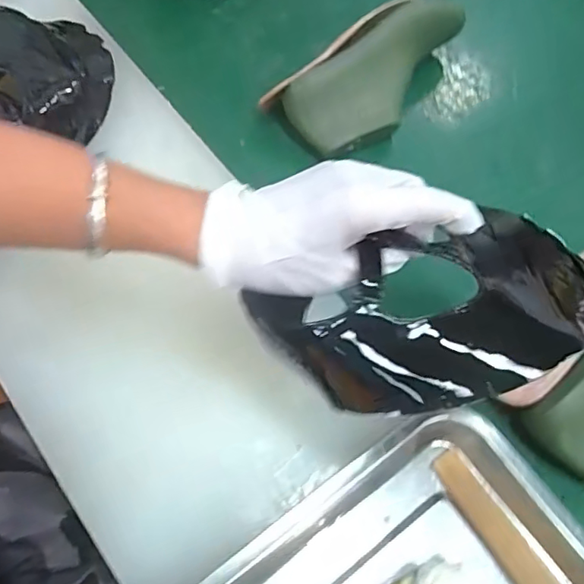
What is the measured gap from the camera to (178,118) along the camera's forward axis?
521mm

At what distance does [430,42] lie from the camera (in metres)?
0.578

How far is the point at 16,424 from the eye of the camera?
0.500 meters

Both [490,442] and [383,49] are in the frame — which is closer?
[490,442]

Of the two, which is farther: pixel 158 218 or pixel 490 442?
pixel 490 442

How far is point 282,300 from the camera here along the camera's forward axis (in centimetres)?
31.3

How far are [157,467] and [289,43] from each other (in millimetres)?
475

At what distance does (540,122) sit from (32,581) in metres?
0.634

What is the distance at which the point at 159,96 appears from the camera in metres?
0.524

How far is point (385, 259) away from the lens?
0.317 m

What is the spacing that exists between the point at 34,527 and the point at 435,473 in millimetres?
298

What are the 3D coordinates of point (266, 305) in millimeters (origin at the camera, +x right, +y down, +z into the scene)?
(-15, 8, 317)

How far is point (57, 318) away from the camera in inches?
16.75

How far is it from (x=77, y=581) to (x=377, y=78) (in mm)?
505

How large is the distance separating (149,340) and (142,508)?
12.0 centimetres

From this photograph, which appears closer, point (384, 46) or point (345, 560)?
point (345, 560)

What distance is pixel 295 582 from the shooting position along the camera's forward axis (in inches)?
14.01

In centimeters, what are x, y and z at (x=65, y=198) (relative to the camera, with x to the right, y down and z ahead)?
(-11.7, -4.8, 28.5)

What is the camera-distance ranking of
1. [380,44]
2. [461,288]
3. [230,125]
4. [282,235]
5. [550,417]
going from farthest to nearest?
[230,125]
[380,44]
[550,417]
[461,288]
[282,235]

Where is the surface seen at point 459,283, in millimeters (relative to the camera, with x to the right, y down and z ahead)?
(96, -5, 320)

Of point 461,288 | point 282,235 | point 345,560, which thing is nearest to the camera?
point 282,235

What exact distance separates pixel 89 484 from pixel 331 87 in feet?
1.345

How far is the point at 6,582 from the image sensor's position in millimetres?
383
